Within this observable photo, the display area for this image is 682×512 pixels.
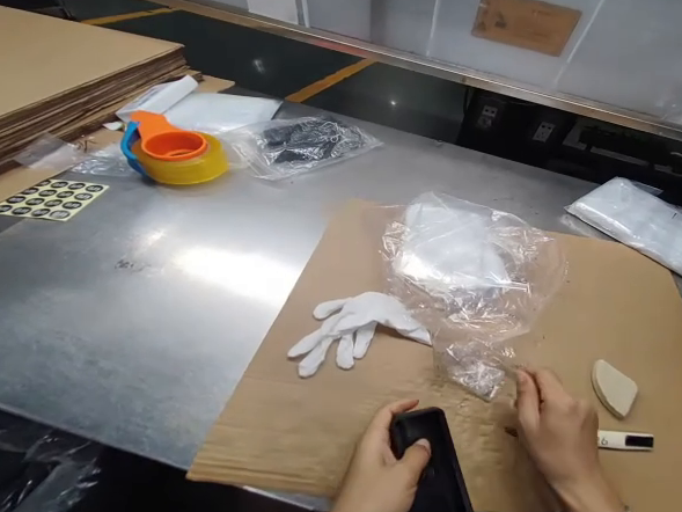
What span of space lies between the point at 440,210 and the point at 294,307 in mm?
246

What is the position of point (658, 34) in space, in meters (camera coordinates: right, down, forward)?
(0.405, -0.384, 0.354)

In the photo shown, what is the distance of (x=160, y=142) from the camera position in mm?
607

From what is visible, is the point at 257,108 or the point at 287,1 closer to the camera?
the point at 287,1

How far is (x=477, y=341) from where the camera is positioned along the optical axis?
40.3cm

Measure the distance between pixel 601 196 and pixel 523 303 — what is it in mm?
330

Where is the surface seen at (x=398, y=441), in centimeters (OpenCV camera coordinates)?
(5.1, 20.2, 32.8)

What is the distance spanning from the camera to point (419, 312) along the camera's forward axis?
439mm

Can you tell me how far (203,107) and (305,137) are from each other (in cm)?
22.8

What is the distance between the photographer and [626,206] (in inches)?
20.91

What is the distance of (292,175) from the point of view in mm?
623

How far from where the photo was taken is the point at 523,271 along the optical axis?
18.80 inches

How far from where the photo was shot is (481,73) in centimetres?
52.8

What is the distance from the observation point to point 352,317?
438mm

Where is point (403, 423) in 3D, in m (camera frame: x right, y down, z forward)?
(0.058, 0.193, 0.342)

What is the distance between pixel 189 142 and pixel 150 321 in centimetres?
34.0

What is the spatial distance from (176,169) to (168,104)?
0.209 meters

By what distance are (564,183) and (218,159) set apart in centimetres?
60.5

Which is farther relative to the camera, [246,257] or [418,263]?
[246,257]

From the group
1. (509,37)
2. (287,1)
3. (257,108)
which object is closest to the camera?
(509,37)

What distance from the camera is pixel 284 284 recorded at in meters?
0.499

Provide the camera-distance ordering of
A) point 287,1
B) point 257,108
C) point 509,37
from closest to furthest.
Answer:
point 509,37, point 287,1, point 257,108

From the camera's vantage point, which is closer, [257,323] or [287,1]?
[257,323]
